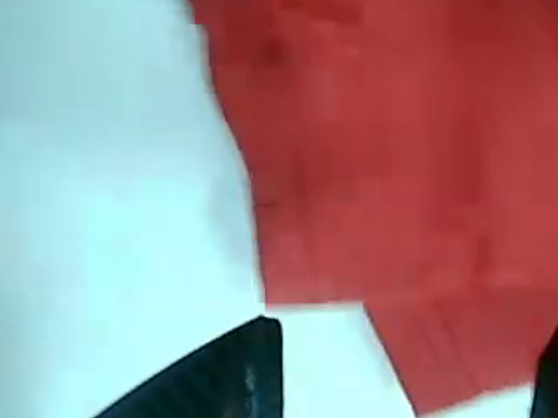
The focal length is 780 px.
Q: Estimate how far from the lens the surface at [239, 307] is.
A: 19cm
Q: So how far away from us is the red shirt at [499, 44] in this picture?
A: 16cm
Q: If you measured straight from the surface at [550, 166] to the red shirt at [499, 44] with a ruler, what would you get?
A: 3cm
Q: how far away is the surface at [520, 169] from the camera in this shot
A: 17cm
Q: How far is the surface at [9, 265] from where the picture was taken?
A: 19cm
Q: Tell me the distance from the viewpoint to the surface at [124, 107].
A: 17cm
